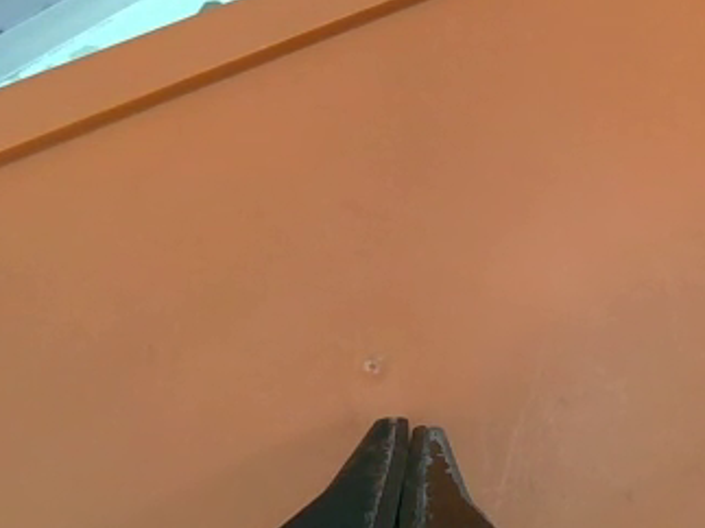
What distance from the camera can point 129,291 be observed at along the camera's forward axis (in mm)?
159

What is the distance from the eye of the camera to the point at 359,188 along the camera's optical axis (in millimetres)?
166

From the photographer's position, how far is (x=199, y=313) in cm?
15.8

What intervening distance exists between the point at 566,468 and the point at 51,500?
8.8 centimetres

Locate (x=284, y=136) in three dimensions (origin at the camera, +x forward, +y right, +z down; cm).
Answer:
(16.9, -1.3, -2.5)

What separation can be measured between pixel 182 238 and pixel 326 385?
38mm

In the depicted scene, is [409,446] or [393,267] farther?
[393,267]

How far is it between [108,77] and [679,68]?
0.378 feet

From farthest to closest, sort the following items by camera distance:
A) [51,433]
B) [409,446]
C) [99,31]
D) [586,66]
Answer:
[99,31] → [586,66] → [51,433] → [409,446]

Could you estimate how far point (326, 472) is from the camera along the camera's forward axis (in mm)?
149

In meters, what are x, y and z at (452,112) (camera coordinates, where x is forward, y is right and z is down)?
(0.171, 0.020, -0.030)

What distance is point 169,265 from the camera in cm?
16.1

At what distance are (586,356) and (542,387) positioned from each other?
0.034 feet

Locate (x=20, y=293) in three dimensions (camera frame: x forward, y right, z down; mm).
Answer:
(158, -58, 5)

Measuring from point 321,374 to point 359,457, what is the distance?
0.032 m

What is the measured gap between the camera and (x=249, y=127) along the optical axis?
17.0cm

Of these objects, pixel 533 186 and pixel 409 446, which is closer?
pixel 409 446

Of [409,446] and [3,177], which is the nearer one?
[409,446]

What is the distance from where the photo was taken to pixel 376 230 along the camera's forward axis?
0.535ft

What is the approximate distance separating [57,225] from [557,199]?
94 millimetres

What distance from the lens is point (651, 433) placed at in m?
0.150

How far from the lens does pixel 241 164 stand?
16.7 cm

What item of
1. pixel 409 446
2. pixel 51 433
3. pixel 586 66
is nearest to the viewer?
pixel 409 446
